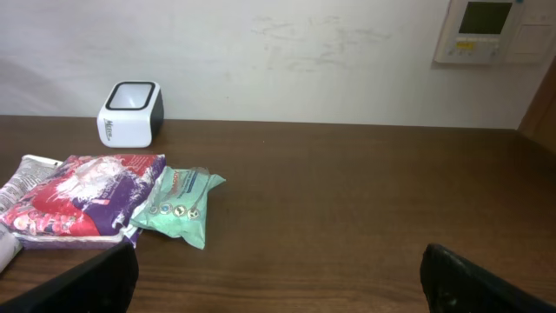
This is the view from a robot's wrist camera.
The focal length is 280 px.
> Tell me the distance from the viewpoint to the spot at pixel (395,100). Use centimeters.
60.9 cm, roughly.
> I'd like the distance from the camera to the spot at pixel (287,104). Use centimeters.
Approximately 61.3 cm.
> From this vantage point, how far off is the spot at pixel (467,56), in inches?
The depth is 22.0 in.
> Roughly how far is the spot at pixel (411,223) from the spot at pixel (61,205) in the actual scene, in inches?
They're about 15.6 in apart.
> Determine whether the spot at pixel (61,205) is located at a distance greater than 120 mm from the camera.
yes
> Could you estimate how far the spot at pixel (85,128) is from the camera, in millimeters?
Its depth is about 572 mm.
